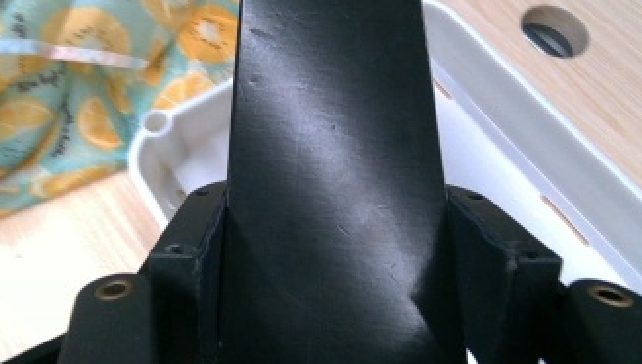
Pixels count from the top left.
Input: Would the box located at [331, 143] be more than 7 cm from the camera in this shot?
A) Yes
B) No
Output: A) Yes
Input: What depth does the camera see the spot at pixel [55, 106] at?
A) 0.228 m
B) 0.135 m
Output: A) 0.228 m
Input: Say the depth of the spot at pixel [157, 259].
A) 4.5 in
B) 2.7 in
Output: B) 2.7 in
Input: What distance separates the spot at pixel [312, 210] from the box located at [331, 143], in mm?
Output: 16 mm.
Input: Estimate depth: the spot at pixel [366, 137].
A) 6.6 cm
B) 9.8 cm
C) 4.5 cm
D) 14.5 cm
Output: B) 9.8 cm
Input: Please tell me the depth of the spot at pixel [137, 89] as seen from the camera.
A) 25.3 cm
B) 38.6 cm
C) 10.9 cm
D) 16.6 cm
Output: A) 25.3 cm
